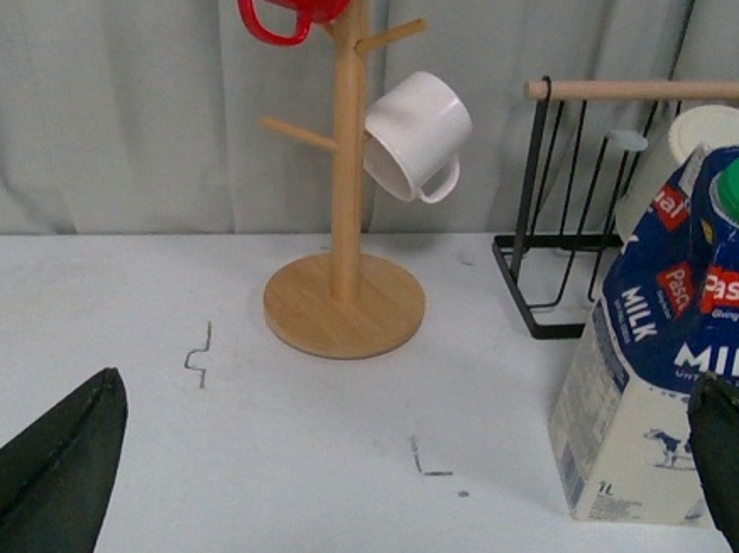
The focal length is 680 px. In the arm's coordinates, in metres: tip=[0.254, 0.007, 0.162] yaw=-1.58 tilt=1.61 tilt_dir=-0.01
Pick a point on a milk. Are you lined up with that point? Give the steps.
Milk: pixel (680, 345)
Where the gripper would land if lowered vertically: below the image
Gap right in the image ≈ 0.145 m
Gap up in the image ≈ 0.152 m
Image right, in the arm's axes = (cos(yaw), sin(yaw)) = (cos(-1.58), sin(-1.58)) = (-0.009, -1.000)
Image up, in the arm's axes = (-sin(yaw), cos(yaw)) = (1.000, -0.009)
Move = gap right × image right + gap up × image up = 0.145 × (-0.009, -1.000) + 0.152 × (1.000, -0.009) = (0.151, -0.146) m
Target = tip + move = (0.254, 0.007) + (0.151, -0.146) = (0.405, -0.139) m
Distance to move = √(0.151² + (-0.146)²) = 0.210 m
Lined up (within 0.02 m)? 0.210 ≥ 0.02, so no
